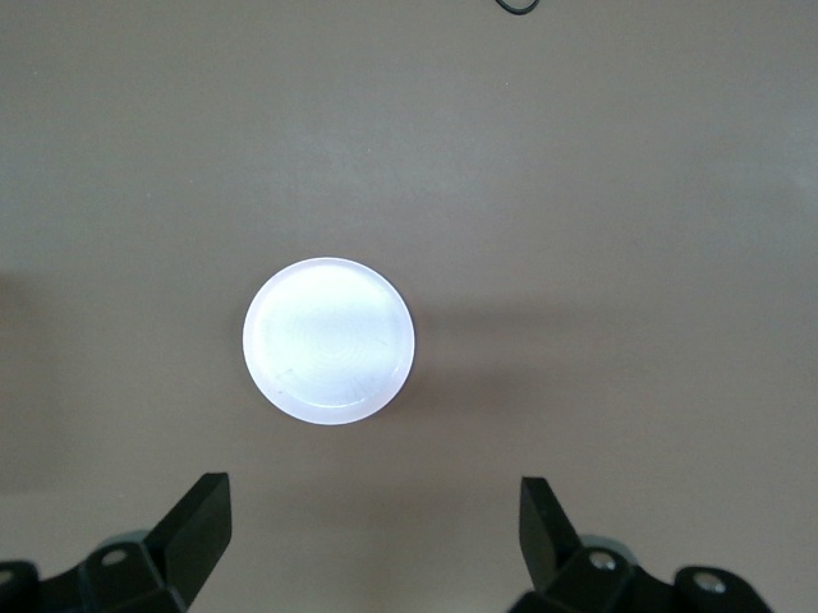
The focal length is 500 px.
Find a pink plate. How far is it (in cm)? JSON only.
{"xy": [330, 340], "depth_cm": 54.5}
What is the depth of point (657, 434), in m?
0.565
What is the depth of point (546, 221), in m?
0.530
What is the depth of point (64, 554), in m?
0.581
